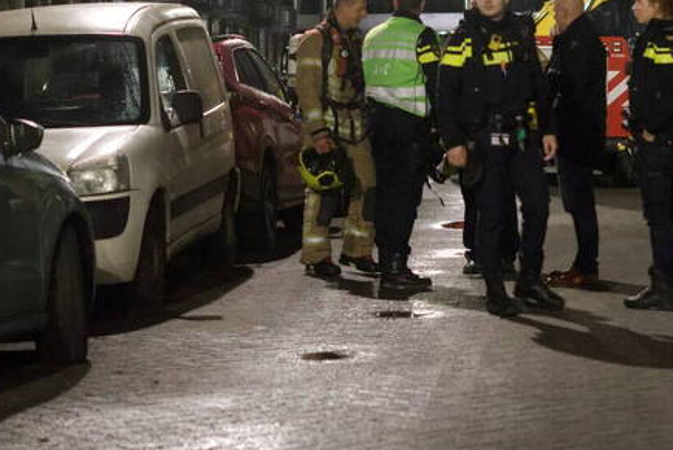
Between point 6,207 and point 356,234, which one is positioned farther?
point 356,234

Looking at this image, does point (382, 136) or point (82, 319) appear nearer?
point (82, 319)

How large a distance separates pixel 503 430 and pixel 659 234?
3830mm

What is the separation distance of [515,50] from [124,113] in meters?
2.60

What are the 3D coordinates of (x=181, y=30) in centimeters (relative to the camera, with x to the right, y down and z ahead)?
(-107, -135, 1313)

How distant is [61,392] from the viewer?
327 inches

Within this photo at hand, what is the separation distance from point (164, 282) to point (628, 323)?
3.43m

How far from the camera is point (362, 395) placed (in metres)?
7.99

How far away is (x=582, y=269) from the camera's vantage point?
1206 cm

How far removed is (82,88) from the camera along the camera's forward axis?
39.0ft

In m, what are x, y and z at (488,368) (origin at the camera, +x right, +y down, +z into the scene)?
(0.70, 0.67, 8.69)

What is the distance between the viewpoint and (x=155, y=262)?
11.4 m

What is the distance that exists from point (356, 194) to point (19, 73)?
2476 millimetres

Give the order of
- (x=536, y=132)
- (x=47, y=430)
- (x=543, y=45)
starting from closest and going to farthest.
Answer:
(x=47, y=430) → (x=536, y=132) → (x=543, y=45)

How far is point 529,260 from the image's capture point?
1102 centimetres

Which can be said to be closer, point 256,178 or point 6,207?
point 6,207

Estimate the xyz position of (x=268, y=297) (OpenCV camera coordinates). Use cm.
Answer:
(-43, 46, 1192)

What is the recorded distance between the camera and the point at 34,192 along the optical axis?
8796 millimetres

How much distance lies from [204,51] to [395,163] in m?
2.40

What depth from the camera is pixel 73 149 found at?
10983 millimetres

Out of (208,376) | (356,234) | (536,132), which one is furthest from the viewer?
(356,234)

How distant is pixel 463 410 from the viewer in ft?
24.8

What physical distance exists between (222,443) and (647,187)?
442cm
